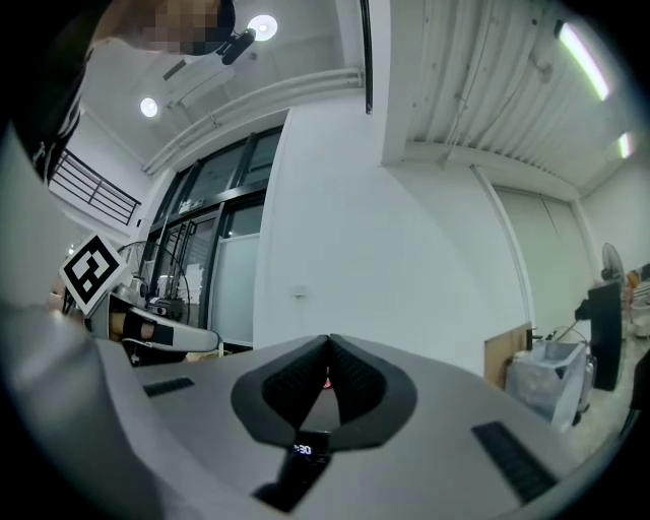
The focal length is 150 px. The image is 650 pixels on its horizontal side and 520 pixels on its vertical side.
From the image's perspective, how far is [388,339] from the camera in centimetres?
89.9

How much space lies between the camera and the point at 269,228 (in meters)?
1.29

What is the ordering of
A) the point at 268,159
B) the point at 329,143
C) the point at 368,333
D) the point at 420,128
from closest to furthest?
the point at 368,333 < the point at 420,128 < the point at 329,143 < the point at 268,159

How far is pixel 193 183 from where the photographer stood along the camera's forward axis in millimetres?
2608

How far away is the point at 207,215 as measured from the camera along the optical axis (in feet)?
6.53

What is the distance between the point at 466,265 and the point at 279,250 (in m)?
1.48

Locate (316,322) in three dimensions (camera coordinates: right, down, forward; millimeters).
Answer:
(-78, 430, 1008)

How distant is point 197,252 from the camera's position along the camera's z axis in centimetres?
184.2

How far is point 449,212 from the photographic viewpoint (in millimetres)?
1087

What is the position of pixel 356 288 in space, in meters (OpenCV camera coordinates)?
(0.201, 0.200, 1.033)

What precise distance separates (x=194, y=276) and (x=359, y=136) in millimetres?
2783

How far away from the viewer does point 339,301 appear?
102.7 centimetres

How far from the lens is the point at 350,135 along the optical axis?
1.56 metres

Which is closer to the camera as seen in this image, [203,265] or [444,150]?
[444,150]

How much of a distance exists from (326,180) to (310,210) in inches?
14.61

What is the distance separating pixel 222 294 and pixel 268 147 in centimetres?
273.6

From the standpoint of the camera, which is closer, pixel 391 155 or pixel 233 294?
pixel 391 155
